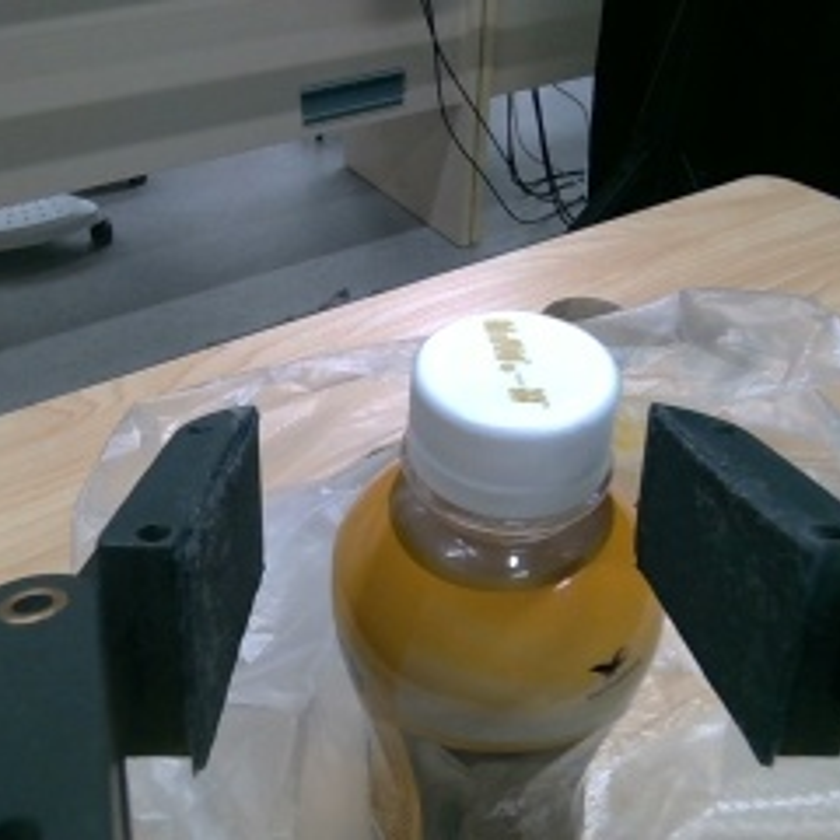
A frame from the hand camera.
What's the grasp width for the white cap at (509,449)?
A. 1.3 cm
B. 2.8 cm
B
